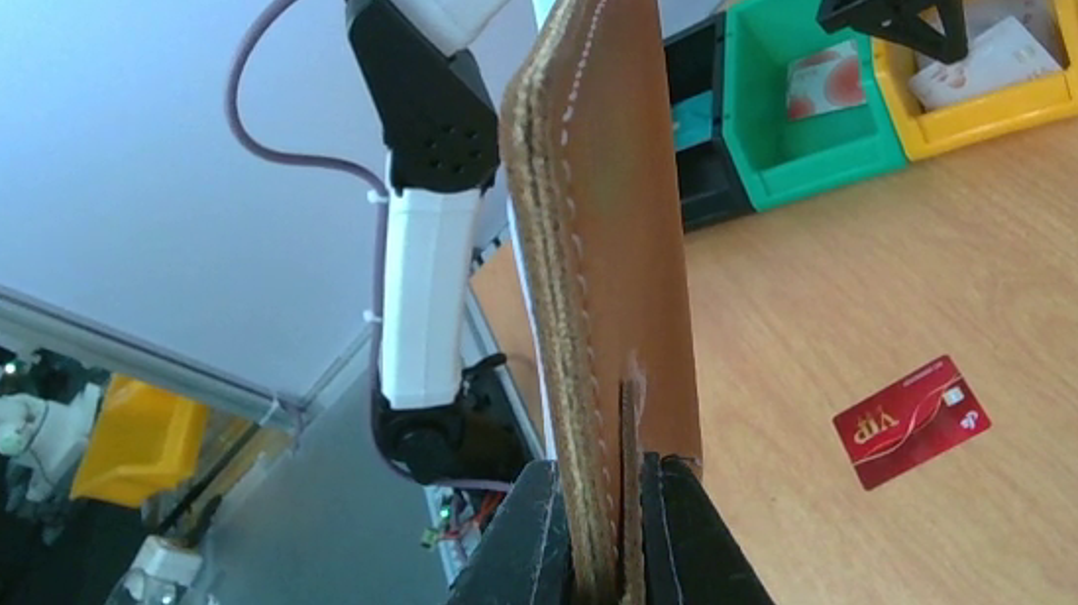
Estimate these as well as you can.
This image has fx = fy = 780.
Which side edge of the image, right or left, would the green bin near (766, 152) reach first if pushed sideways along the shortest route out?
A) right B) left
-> A
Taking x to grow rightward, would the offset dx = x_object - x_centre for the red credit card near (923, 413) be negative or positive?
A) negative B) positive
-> B
